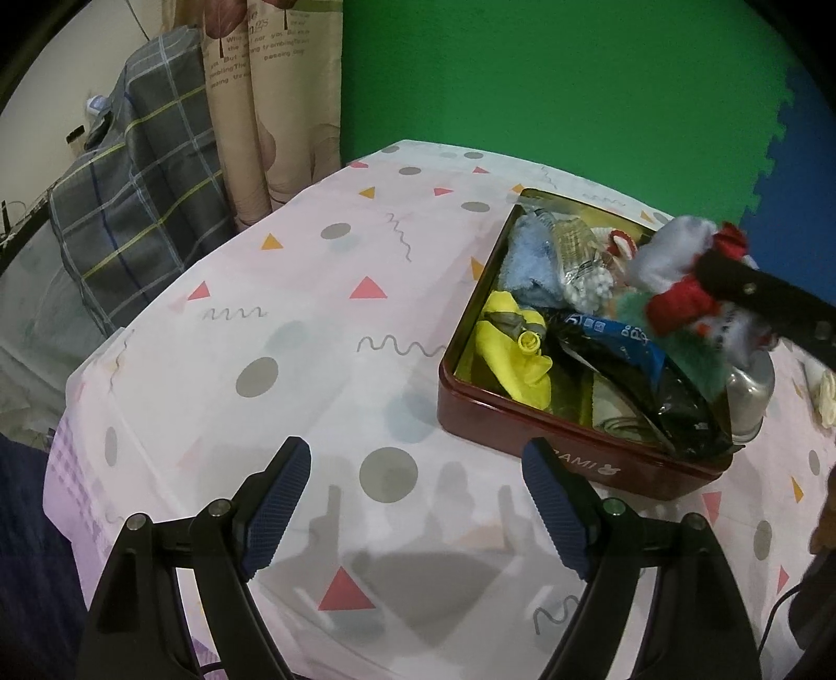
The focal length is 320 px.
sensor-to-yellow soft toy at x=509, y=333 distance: 17.7cm
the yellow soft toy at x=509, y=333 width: 3.5cm
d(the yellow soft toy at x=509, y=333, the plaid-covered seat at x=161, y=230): 64.4cm
